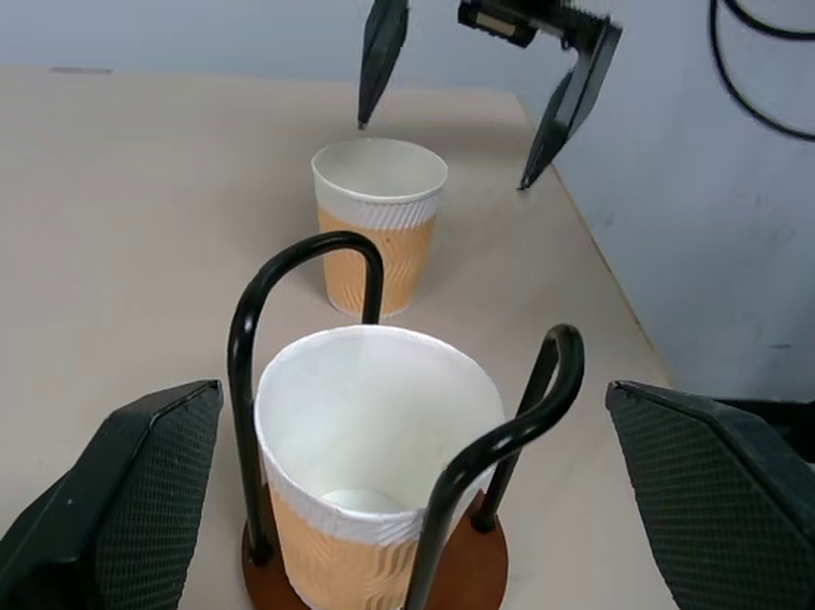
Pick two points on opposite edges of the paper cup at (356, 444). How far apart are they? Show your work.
Physical size ≈ 9.3 cm
Edges: (287, 571), (418, 334)
Size in the image = sqrt((418 - 287)^2 + (571 - 334)^2) = 271 px
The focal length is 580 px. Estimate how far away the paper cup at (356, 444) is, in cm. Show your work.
Depth = focal length * physical size / size in the image = 580 * 9.3 / 271 = 19.9 cm
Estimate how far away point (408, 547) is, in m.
0.165
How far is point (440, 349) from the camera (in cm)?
19.2
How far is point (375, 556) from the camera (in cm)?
16.6
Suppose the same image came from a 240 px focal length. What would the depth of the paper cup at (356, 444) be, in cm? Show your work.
Depth = focal length * physical size / size in the image = 240 * 9.3 / 271 = 8.2 cm
